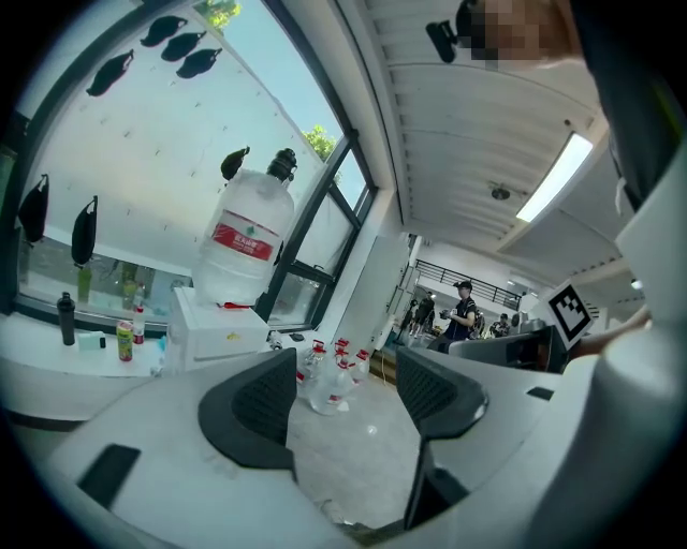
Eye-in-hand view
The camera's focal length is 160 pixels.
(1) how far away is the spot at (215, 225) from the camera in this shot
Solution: 0.39 m.
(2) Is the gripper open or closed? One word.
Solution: Open
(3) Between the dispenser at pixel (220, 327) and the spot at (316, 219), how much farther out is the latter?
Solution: 1.06 m.
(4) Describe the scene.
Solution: A gripper with dark, textured jaws is held in a bright room with large windows and a white ceiling. A big clear water jug with a red label sits on a white box by the window, and several clear bottles with red tops stand on the floor. People can be seen in the background, and another person is close to the camera at the upper right.
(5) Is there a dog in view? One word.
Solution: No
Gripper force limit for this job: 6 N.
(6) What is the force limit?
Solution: 6 N
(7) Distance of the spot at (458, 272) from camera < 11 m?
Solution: Yes.
